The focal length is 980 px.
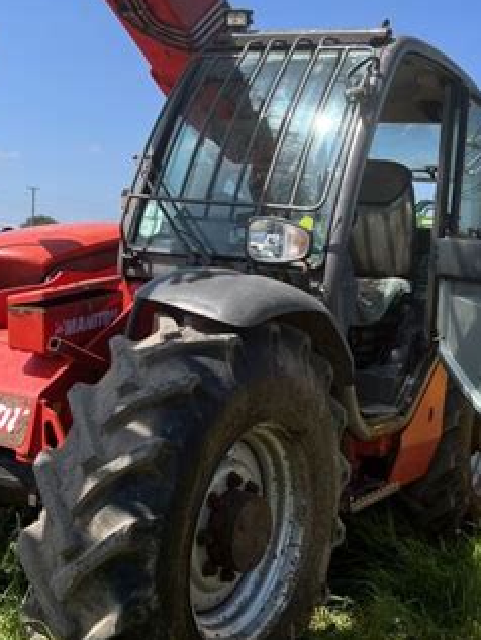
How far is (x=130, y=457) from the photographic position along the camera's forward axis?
257cm

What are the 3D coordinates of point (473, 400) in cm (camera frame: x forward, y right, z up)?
(386, 89, -31)

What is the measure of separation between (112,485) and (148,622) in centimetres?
37

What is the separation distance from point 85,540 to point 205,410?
48 centimetres

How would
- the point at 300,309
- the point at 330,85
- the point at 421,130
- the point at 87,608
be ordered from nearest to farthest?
the point at 87,608
the point at 300,309
the point at 330,85
the point at 421,130

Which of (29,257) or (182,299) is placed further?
(29,257)

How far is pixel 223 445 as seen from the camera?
9.26ft

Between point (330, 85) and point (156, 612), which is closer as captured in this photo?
point (156, 612)

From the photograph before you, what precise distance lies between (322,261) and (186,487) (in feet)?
4.37

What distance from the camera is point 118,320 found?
3543 millimetres

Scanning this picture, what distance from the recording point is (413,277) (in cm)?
475

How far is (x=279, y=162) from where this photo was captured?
13.1ft

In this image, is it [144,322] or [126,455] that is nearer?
[126,455]

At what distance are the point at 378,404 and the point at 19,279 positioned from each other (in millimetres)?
1612

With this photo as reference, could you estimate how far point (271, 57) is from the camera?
4266 millimetres

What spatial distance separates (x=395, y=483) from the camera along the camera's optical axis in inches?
167

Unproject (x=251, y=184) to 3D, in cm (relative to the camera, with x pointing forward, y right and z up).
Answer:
(405, 4, 56)

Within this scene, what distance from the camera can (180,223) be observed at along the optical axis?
4084 mm

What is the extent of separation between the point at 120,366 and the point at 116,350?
0.10 meters

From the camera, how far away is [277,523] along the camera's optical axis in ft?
10.6

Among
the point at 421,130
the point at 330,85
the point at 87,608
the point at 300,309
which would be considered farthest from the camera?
the point at 421,130

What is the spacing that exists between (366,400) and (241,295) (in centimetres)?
129

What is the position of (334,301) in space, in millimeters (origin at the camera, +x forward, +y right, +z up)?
(3688, 346, 70)
